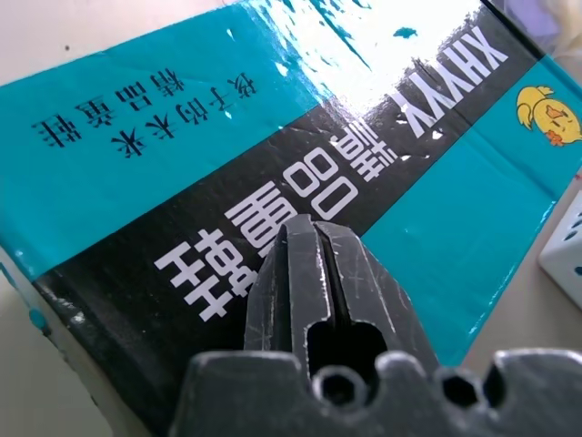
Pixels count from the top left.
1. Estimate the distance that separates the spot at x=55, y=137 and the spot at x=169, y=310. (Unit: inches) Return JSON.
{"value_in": 2.2}
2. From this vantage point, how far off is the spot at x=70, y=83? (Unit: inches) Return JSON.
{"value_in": 4.0}
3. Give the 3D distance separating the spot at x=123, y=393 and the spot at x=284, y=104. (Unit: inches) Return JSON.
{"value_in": 3.7}
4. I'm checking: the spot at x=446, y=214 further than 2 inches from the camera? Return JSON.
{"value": true}
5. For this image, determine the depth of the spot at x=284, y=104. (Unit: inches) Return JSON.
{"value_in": 4.7}
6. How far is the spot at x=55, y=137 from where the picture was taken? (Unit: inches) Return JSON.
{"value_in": 3.8}
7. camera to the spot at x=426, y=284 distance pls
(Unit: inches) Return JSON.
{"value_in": 4.4}
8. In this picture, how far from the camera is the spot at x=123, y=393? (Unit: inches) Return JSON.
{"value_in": 3.0}
